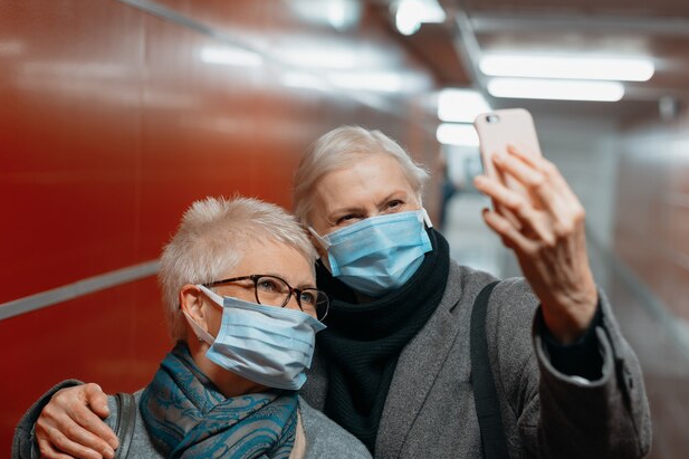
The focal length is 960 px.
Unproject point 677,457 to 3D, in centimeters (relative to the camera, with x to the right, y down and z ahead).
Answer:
(257, 176, 738)

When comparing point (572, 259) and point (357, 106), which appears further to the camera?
point (357, 106)

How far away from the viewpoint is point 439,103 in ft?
54.7

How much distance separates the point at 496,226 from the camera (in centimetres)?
147

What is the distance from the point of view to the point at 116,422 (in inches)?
82.4

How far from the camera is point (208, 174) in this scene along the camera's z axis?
419 cm

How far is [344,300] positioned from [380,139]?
44cm

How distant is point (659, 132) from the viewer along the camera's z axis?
53.9 feet

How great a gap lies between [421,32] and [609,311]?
31.3 ft

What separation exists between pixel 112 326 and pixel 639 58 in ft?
32.0

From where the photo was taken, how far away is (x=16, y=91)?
2493 millimetres

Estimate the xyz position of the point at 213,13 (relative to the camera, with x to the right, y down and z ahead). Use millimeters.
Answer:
(-584, -964, 4283)

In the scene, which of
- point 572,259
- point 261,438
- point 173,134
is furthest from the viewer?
point 173,134

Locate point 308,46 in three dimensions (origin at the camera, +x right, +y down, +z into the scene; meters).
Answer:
(-0.24, -1.22, 6.36)

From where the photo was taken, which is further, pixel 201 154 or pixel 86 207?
pixel 201 154

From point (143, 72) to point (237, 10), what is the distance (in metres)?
1.31

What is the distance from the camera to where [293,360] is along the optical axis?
2.15 m

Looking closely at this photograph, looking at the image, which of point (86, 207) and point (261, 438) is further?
point (86, 207)

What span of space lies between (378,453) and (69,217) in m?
1.18

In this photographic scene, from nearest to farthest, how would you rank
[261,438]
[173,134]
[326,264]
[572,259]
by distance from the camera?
1. [572,259]
2. [261,438]
3. [326,264]
4. [173,134]

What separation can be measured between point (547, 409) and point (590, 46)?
984cm

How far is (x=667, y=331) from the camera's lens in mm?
12988

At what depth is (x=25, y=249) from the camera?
2.53 metres
